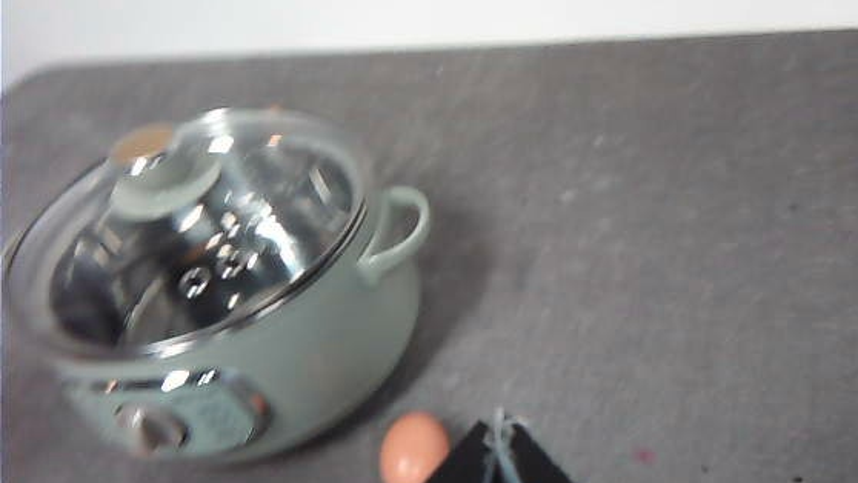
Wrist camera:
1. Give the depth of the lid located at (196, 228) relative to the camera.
around 51.5 cm
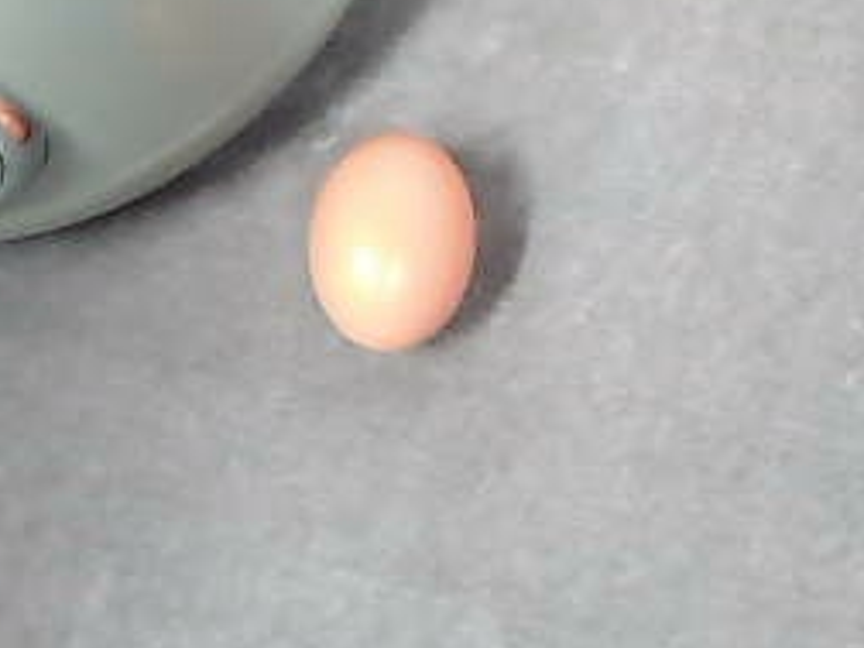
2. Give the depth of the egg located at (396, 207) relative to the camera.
around 38.5 cm
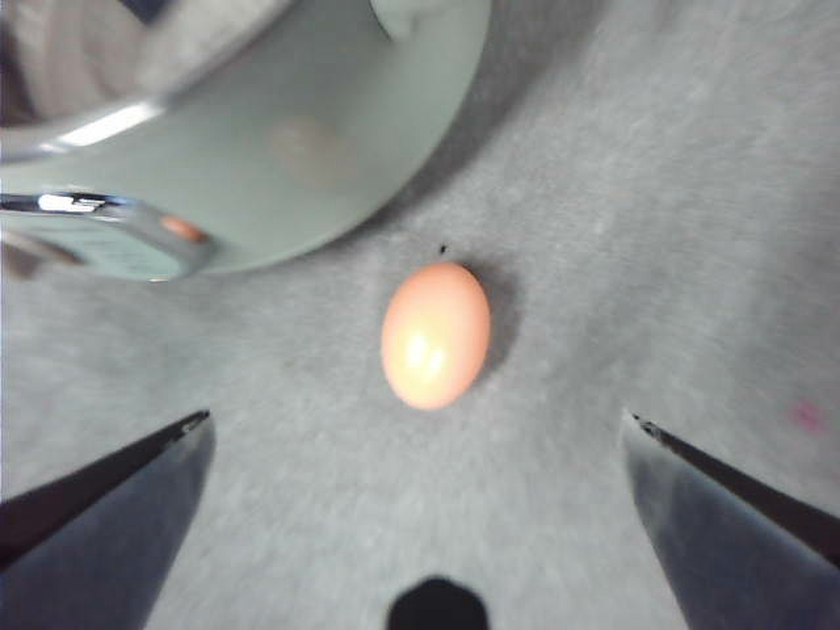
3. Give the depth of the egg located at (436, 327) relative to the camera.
around 22.3 cm
